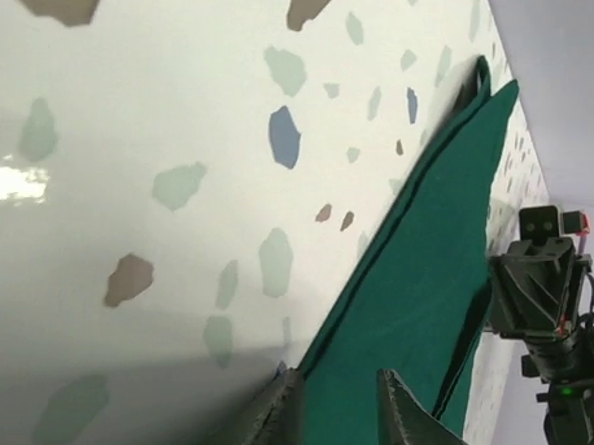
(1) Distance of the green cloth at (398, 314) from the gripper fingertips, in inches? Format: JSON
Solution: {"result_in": 3.3}
